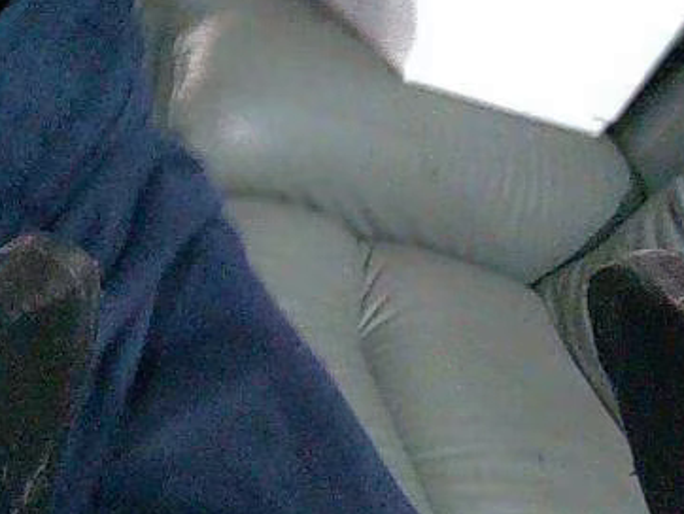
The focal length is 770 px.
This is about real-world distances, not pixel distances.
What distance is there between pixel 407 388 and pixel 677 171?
456mm

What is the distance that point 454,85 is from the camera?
2.902 feet

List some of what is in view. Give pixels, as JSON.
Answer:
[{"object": "navy cloth", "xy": [112, 348]}]

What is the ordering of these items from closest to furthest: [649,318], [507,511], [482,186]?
[649,318]
[507,511]
[482,186]

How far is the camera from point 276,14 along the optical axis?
893 mm

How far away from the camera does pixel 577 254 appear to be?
3.098 feet

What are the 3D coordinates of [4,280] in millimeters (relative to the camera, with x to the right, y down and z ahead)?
(-37, 3, 82)

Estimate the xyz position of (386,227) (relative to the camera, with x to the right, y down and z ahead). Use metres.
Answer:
(0.048, -0.033, 0.854)

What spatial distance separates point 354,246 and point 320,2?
1.075ft

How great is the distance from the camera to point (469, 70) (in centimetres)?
87.7

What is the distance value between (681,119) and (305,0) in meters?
0.478

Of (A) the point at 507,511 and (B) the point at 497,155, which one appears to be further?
(B) the point at 497,155

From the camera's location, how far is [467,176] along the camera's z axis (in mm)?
869

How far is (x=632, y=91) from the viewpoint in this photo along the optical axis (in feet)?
3.177

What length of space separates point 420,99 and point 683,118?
33.5cm

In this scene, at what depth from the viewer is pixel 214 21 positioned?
862 millimetres

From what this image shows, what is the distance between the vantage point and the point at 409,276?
2.779 ft
